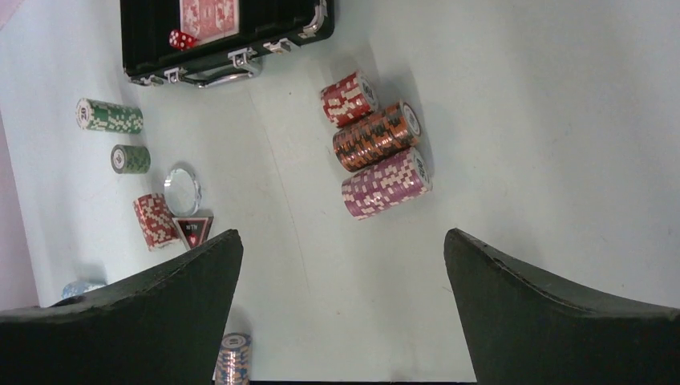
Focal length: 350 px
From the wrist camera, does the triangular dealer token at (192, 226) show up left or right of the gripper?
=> left
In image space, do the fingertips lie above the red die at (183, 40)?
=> no
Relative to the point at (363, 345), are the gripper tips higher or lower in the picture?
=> higher
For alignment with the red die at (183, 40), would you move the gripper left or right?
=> left
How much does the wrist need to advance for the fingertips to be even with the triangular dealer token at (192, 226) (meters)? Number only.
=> 0.17
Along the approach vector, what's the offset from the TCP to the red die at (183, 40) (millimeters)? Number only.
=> 286
